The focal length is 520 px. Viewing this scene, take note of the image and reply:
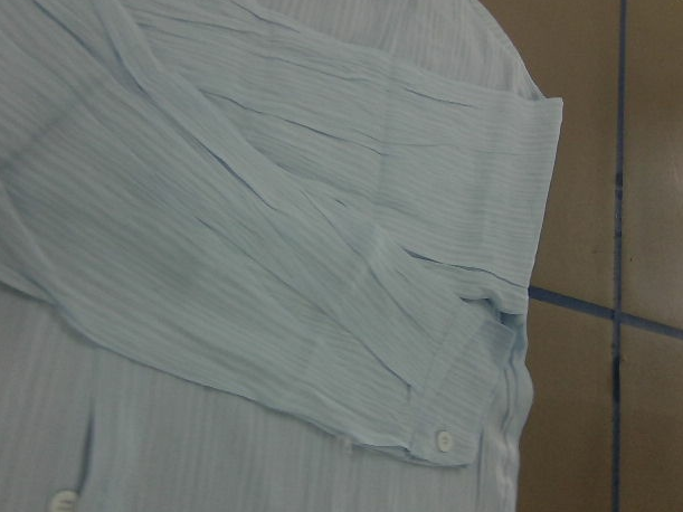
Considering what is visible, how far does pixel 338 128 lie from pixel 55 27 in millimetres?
170

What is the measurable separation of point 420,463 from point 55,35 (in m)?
0.330

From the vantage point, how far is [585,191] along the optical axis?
45.0 centimetres

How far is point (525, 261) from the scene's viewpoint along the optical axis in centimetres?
40.3

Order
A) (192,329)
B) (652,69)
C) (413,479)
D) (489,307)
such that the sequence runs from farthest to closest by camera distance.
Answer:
(652,69)
(489,307)
(413,479)
(192,329)

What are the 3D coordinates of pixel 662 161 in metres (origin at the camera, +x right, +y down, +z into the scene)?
(0.315, -0.093, 0.512)

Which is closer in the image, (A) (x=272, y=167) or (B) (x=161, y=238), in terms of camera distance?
(B) (x=161, y=238)

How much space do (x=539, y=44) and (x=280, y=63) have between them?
0.819 ft

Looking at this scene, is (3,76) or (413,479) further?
(413,479)

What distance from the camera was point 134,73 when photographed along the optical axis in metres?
0.289

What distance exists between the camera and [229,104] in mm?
313

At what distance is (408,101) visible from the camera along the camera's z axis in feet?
1.236

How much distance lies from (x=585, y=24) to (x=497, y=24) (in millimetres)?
115

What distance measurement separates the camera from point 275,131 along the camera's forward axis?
12.73 inches

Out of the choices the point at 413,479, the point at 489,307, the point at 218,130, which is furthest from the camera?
the point at 489,307

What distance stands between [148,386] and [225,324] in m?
0.051

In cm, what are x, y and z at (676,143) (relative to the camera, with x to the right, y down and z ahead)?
(33.9, -11.4, 52.8)

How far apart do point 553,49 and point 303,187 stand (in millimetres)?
287

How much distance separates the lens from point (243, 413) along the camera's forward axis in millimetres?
291

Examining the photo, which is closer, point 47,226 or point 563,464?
point 47,226

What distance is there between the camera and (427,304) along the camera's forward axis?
0.355m

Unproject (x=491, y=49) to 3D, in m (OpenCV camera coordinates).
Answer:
(0.122, -0.168, 0.424)

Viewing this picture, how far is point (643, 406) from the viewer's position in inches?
17.53
